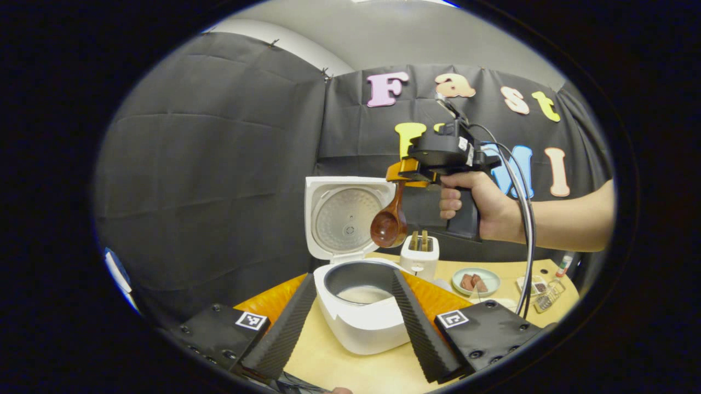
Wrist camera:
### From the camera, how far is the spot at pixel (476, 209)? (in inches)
7.1in

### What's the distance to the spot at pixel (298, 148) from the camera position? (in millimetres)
946mm

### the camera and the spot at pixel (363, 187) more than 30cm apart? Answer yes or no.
Yes

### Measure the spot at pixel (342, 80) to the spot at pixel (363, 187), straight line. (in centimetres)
118.6cm

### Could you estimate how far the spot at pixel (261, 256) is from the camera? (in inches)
30.7in

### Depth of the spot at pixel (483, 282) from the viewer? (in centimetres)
36.0cm

